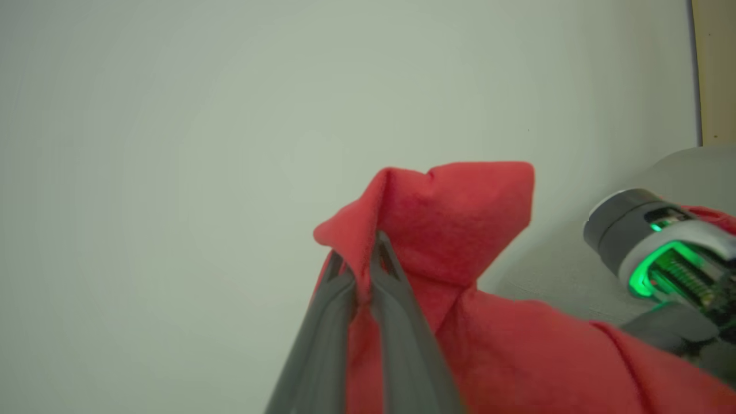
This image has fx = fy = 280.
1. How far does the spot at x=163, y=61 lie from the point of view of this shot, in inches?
16.5 inches
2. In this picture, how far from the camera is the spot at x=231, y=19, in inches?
17.7 inches
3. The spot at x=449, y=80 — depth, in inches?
24.8 inches
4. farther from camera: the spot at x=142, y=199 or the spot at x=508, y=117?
the spot at x=508, y=117
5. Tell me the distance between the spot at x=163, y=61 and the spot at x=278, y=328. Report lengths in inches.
19.3 inches
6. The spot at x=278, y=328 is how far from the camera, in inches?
20.8 inches
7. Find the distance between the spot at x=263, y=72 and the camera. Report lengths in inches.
18.8 inches
